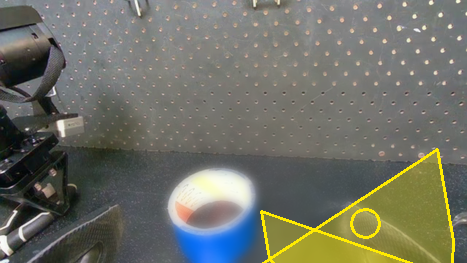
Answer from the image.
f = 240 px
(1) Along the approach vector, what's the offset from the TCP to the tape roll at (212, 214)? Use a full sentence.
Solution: Only counting the approach direction, the tape roll at (212, 214) is forward of the fingertip plane by 13.5 cm.
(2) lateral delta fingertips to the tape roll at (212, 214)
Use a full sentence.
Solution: Compared with the fingertips, the tape roll at (212, 214) sits off to the side by 2.7 cm left.
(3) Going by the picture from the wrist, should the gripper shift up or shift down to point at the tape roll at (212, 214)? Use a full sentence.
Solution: To be aimed dead at the tape roll at (212, 214), I should move in my camera view down.
